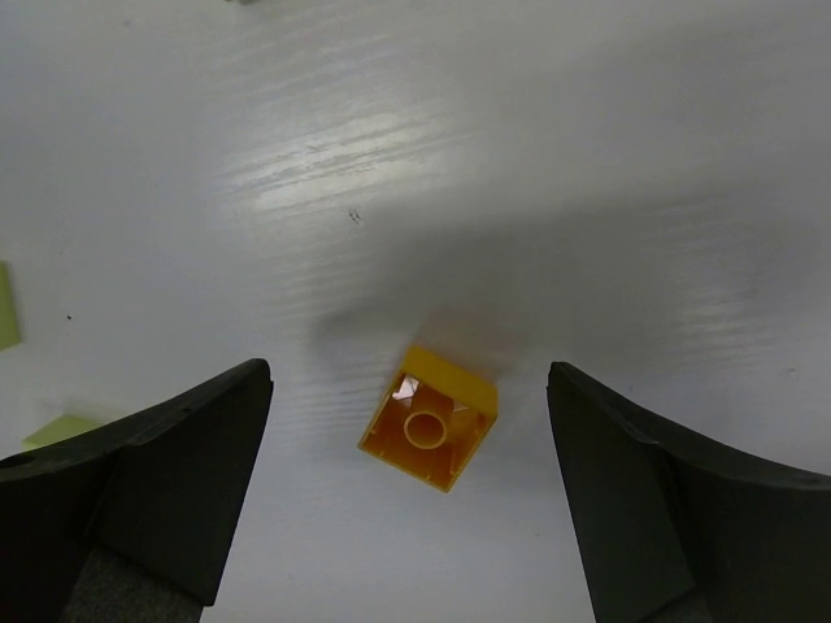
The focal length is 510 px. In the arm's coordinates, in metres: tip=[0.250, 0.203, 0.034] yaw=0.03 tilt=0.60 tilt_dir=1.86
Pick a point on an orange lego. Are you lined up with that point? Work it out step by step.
Orange lego: at (429, 435)
Going straight down, the gripper lands at: (411, 364)
Gap right in the picture: about 0.006 m
Gap up in the picture: about -0.019 m
Picture right, in the arm's axes = (cos(yaw), sin(yaw)) = (cos(0.03), sin(0.03)) = (1.000, 0.030)
Picture up, in the arm's axes = (-sin(yaw), cos(yaw)) = (-0.030, 1.000)
Move = gap right * picture right + gap up * picture up = 0.006 * (1.000, 0.030) + (-0.019) * (-0.030, 1.000) = (0.007, -0.019) m
Goal = tip + move = (0.250, 0.203) + (0.007, -0.019) = (0.257, 0.184) m
Length of the move = sqrt(0.007^2 + (-0.019)^2) = 0.02025 m
Lined up (within 0.02 m)? 0.02025 >= 0.02, so no
